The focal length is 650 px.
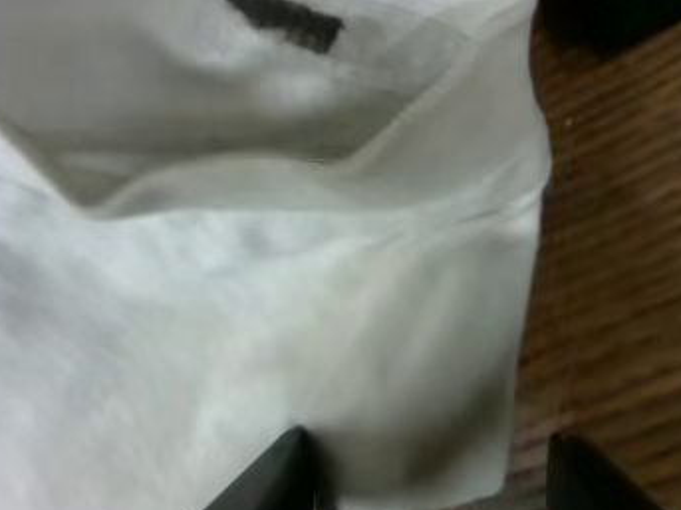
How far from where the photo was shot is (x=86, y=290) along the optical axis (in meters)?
0.118

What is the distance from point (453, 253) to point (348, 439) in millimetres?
33

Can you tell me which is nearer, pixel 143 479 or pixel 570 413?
pixel 570 413

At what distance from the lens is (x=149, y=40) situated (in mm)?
104

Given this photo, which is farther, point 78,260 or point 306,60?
point 78,260

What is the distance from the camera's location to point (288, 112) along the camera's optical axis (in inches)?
3.87

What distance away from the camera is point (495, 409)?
0.096 meters

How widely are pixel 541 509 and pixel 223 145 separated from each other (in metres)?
0.076

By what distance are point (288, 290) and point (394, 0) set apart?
0.046m

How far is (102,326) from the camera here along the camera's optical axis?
11.9 cm

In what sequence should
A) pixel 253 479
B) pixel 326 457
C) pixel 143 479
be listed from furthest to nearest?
pixel 143 479, pixel 326 457, pixel 253 479

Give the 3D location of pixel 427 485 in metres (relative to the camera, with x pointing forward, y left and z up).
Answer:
(0.099, -0.014, -0.035)

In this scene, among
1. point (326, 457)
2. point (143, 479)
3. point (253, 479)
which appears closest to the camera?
point (253, 479)

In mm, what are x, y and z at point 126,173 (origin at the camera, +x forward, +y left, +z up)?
(107, 33, 13)

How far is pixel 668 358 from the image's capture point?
89 mm

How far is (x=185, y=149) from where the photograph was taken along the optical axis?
105 mm

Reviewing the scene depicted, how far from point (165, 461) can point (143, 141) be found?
0.056 meters

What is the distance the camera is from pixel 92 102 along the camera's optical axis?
4.26 inches

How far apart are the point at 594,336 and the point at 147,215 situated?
0.235 feet

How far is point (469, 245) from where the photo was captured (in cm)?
9.1

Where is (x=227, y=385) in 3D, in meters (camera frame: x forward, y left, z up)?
(0.112, 0.018, -0.022)

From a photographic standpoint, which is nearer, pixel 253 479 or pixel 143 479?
pixel 253 479

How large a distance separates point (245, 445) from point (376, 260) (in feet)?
0.131
